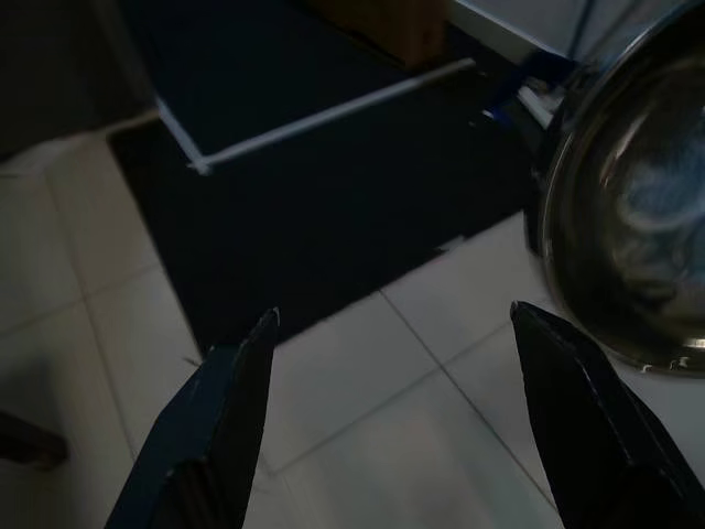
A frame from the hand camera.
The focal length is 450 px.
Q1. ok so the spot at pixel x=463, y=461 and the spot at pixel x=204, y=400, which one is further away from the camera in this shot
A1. the spot at pixel x=463, y=461

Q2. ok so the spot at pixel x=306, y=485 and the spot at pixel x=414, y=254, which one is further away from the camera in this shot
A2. the spot at pixel x=414, y=254

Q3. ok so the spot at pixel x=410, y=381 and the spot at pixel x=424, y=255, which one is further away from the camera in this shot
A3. the spot at pixel x=424, y=255

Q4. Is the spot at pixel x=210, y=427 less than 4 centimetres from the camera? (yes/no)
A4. no

